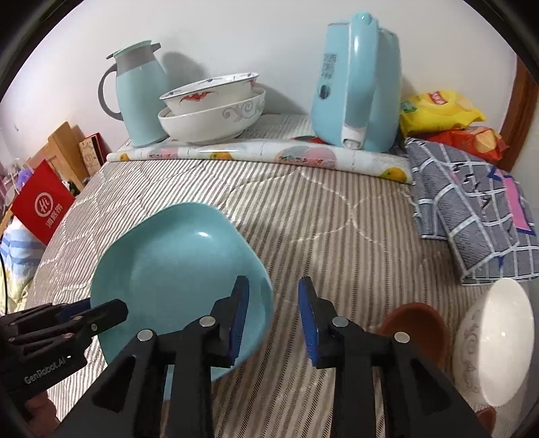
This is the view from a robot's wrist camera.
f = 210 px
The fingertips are 5.3 centimeters off the table.
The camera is 17.9 centimeters above the table.
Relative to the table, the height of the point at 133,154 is 1.8 centimeters.
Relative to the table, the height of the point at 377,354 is 10.1 centimeters.
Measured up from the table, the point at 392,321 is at 2.8 centimeters.
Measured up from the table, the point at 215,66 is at 12.2 centimeters.
